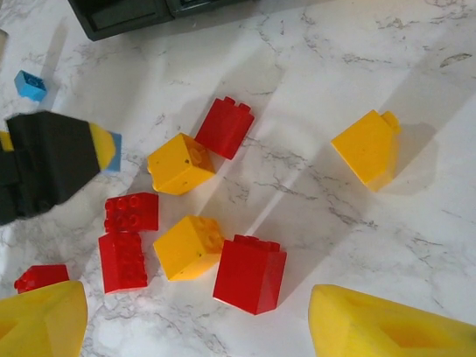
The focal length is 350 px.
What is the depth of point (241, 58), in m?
0.286
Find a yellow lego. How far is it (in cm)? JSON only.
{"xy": [189, 248], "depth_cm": 23.9}
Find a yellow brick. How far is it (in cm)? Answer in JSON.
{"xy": [367, 145], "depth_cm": 18.5}
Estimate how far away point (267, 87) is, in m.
0.266
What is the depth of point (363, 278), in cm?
20.1
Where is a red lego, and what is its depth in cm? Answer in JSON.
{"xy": [251, 263], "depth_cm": 21.0}
